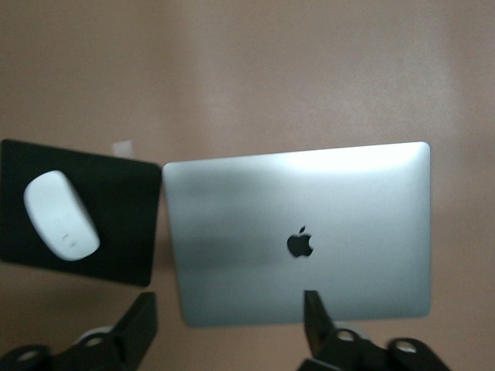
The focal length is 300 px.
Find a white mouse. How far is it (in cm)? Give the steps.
Position in the image: (61, 214)
Opposite edges: (36, 177), (82, 258)
Apparent size = sqrt((82 - 36)^2 + (258 - 177)^2) = 93 px
True size ≈ 11.1 cm
Distance from the camera = focal length * true size / apparent size = 300 * 11.1 / 93 = 35.8 cm
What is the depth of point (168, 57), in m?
0.339
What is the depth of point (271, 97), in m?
0.338
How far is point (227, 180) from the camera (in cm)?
34.9
